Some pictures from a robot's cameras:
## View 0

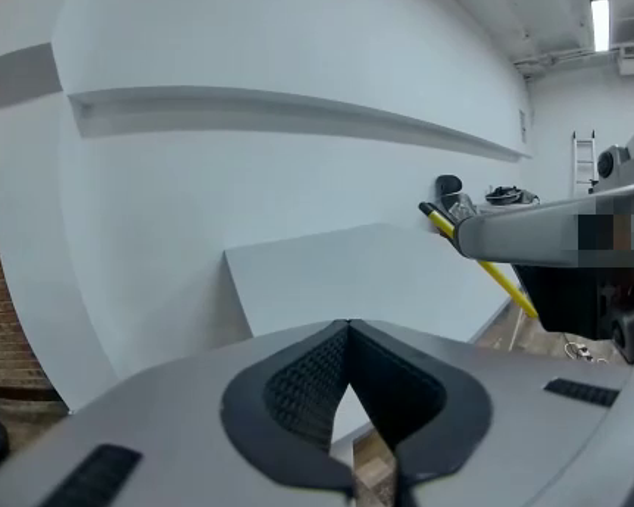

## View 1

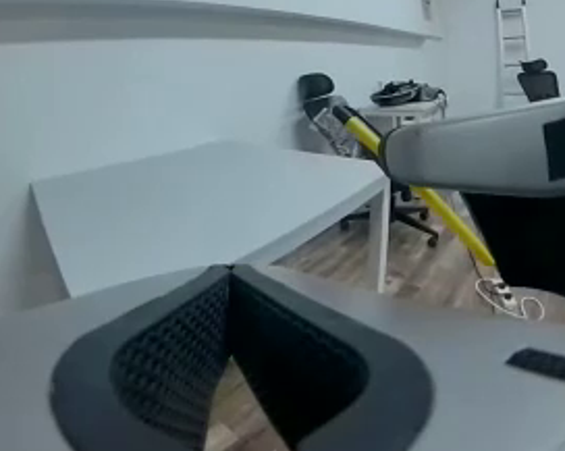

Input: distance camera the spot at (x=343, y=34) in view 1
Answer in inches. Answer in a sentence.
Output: The distance between the camera and the spot at (x=343, y=34) in view 1 comes out to 85.7 in.
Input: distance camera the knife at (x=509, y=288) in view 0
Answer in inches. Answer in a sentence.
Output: The distance between the camera and the knife at (x=509, y=288) in view 0 comes out to 4.4 in.
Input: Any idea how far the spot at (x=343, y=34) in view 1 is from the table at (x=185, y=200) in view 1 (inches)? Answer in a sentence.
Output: The vector from the spot at (x=343, y=34) in view 1 to the table at (x=185, y=200) in view 1 has a length of 82.4 in.
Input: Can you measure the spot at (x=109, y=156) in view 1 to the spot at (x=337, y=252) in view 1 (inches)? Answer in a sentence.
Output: A string stretched from the spot at (x=109, y=156) in view 1 to the spot at (x=337, y=252) in view 1 would measure 55.7 in.
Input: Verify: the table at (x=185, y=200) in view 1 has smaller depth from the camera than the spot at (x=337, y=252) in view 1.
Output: Yep.
